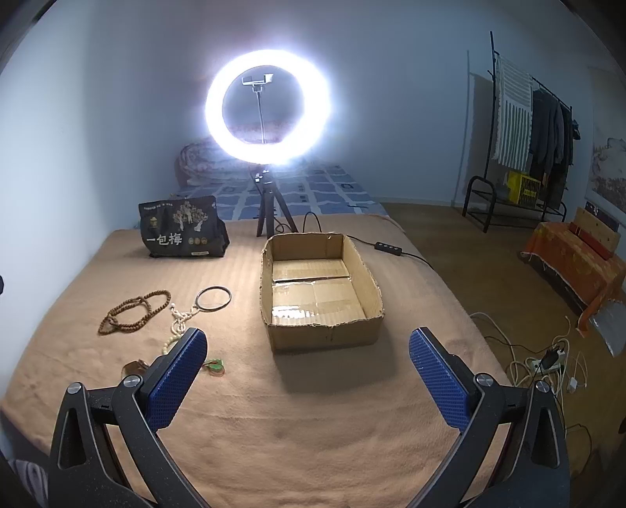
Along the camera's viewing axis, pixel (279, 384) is 28.6 cm out.
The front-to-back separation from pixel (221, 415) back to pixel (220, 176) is 95.5 cm.
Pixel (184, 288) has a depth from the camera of 45.0 cm.
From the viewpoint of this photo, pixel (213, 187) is 113.9 cm away.
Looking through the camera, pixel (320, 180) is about 125.1 cm away.
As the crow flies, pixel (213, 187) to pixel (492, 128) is 193.5 cm.
